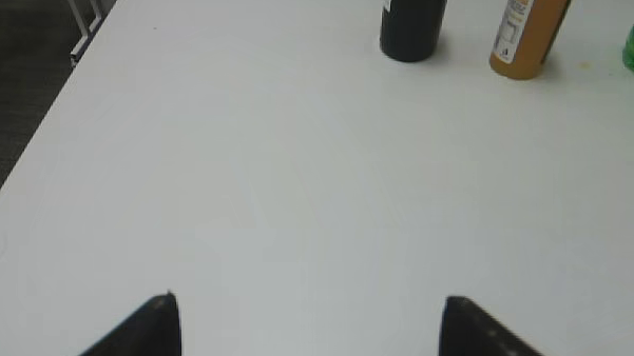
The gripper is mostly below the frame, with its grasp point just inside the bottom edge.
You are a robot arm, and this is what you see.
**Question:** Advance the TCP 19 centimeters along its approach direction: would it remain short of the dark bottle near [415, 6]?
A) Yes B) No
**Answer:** A

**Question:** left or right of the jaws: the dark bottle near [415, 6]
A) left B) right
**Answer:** B

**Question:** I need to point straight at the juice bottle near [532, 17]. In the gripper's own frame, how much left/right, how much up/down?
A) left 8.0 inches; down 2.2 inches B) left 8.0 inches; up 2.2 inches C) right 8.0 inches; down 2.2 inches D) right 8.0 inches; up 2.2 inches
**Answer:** D

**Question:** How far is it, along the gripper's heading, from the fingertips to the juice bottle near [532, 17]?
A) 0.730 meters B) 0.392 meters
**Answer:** B

